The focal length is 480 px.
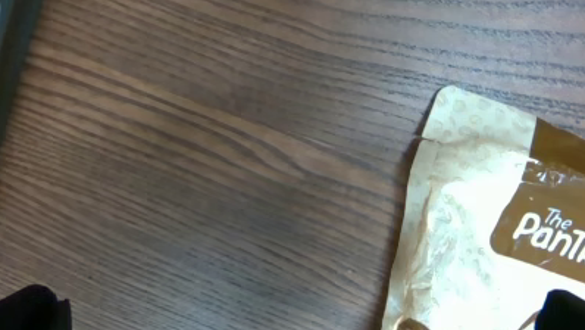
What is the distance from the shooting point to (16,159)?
0.239m

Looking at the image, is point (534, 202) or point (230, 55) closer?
point (534, 202)

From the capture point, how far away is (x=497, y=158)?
7.88 inches

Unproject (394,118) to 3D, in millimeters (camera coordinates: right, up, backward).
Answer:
(47, 21, -219)

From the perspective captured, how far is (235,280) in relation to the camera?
239 mm

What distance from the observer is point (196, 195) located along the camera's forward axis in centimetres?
23.4

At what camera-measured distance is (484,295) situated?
20.6 centimetres

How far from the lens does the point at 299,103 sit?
0.222 meters

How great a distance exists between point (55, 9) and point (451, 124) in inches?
7.62

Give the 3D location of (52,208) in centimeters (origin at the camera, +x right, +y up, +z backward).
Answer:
(-12.2, -2.2, -24.2)

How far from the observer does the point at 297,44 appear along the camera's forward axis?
0.715ft

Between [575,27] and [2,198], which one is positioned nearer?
[575,27]

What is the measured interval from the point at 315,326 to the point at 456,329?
6.8cm

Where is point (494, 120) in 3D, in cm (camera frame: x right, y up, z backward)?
(8.9, 2.0, -20.9)

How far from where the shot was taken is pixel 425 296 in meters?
0.203

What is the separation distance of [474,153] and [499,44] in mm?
52

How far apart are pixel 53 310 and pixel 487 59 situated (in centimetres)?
19.4

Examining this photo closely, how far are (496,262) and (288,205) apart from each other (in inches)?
3.74

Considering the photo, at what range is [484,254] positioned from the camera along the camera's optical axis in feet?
0.673

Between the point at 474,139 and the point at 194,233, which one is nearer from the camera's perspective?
the point at 474,139

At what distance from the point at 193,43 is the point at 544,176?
165mm
